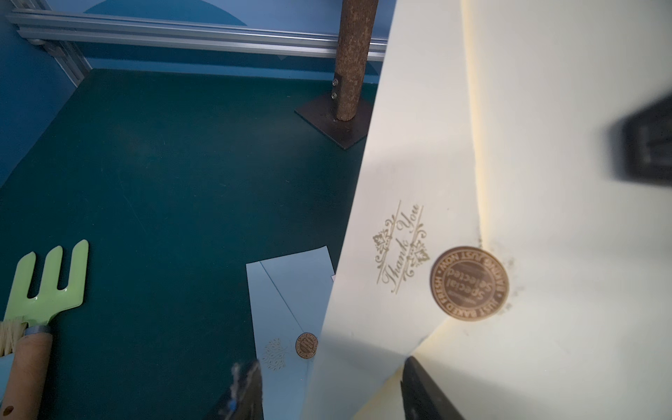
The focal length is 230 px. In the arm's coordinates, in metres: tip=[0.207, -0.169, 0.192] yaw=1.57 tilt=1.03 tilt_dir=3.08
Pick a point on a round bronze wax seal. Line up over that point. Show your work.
Round bronze wax seal: pixel (306, 342)
Spot straight below the gripper: (313, 376)
Offset right in the image ≈ -0.009 m
Offset up in the image ≈ 0.031 m
Image right, in the arm's axes = (cos(yaw), sin(yaw)) = (cos(1.57), sin(1.57)) = (0.001, 1.000)
Image up, in the arm's axes = (-sin(yaw), cos(yaw)) = (-1.000, 0.001)
Move = offset right × image right + offset up × image up = -0.009 × (0.001, 1.000) + 0.031 × (-1.000, 0.001) = (-0.031, -0.009) m
Goal = tip + move = (0.207, -0.169) + (-0.031, -0.009) = (0.176, -0.178) m
Length of the move = √((-0.031)² + (-0.009)²) = 0.032 m
Already lined up (within 0.02 m)? 0.032 ≥ 0.02, so no
